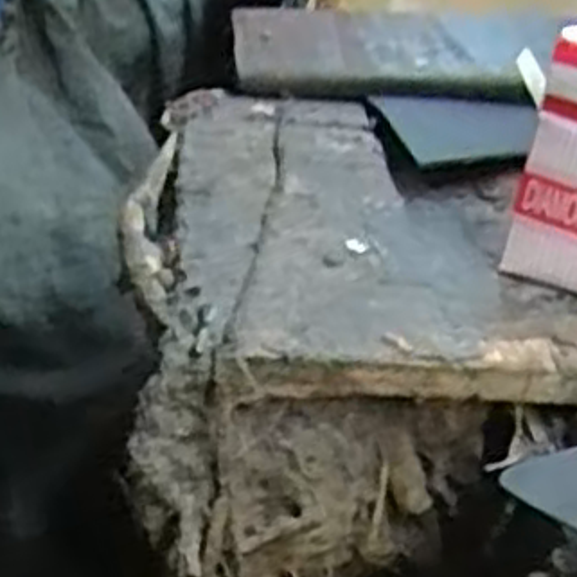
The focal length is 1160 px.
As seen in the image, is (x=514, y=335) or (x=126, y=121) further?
(x=126, y=121)

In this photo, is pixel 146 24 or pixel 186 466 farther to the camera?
pixel 146 24

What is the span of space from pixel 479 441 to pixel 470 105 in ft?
0.723

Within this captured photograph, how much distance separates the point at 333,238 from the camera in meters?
0.549

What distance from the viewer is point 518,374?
484 mm

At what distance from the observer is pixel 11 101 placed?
1.015 metres

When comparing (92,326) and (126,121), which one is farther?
(126,121)

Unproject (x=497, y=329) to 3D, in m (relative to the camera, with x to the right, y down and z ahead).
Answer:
(0.090, 0.018, 0.501)

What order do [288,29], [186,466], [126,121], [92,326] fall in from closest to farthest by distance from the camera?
[186,466], [288,29], [92,326], [126,121]

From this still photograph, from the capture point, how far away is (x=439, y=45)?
0.687 m

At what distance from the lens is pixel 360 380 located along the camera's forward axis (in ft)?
1.574

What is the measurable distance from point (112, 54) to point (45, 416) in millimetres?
347

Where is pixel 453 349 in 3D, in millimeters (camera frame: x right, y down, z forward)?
(69, 25, 485)

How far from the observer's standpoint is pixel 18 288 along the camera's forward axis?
924mm

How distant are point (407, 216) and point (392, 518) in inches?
5.73

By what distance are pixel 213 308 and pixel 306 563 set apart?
0.449ft

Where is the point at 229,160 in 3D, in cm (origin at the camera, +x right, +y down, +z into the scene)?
(-3.1, -6.6, 59.7)

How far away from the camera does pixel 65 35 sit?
1.070 m

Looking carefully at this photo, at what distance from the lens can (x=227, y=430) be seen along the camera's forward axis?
0.477m

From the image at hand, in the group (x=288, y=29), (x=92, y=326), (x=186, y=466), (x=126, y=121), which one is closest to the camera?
(x=186, y=466)

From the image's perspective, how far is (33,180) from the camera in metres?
0.947

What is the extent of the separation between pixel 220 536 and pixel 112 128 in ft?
2.060

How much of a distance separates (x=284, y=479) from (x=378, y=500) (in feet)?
0.190
